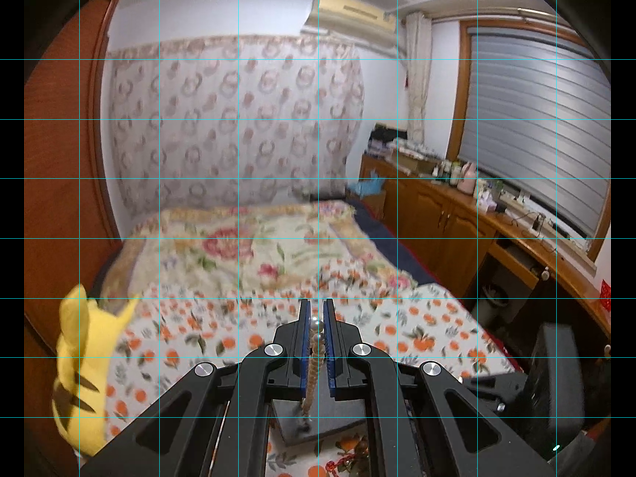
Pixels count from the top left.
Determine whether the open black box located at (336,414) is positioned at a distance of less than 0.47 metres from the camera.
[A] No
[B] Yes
B
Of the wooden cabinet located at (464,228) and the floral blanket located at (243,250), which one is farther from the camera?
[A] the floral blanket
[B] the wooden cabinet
B
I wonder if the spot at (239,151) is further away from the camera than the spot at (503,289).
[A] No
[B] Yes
B
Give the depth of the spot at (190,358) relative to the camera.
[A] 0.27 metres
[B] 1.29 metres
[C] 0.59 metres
A
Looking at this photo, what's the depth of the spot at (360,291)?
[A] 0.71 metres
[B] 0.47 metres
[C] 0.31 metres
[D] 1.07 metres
A
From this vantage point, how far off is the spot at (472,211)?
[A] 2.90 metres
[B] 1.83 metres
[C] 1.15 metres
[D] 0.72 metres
C
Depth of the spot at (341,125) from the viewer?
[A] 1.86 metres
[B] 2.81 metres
A
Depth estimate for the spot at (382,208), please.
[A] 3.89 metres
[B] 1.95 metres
B
